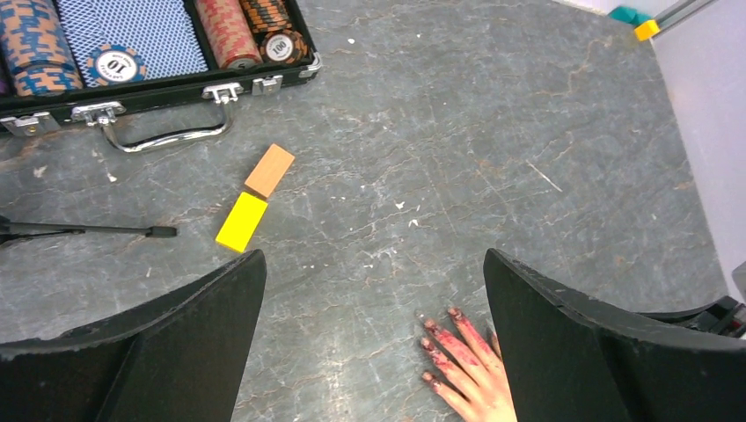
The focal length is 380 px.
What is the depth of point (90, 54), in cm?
30.4
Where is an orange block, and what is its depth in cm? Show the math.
Location: (273, 166)
Endpoints: (255, 192), (283, 150)
Span in the image = sqrt((283 - 255)^2 + (192 - 150)^2) = 50 px
Actual span ≈ 5.0 cm
Depth = focal length * actual span / span in the image = 380 * 5.0 / 50 = 38.0 cm
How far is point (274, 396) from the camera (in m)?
0.323
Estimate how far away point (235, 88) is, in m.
0.339
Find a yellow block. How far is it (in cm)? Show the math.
Location: (245, 217)
Endpoints: (228, 247), (254, 197)
Span in the image = sqrt((254 - 228)^2 + (247 - 197)^2) = 56 px
Actual span ≈ 4.9 cm
Depth = focal length * actual span / span in the image = 380 * 4.9 / 56 = 33.3 cm
